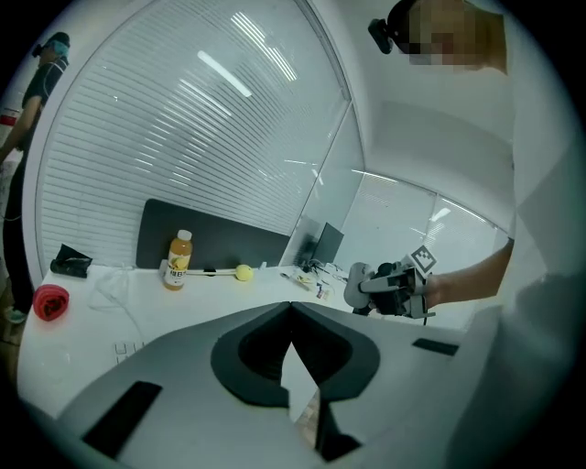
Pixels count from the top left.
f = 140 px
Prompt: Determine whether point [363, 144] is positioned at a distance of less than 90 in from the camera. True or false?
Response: true

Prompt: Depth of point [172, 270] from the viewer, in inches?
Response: ~12.9 in

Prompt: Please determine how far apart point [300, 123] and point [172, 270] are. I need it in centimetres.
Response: ~86.2 cm

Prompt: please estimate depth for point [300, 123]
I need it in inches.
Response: ~24.4 in

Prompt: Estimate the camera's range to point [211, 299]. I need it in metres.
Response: ~0.408 m

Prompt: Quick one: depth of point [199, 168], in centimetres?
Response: ~37.6 cm

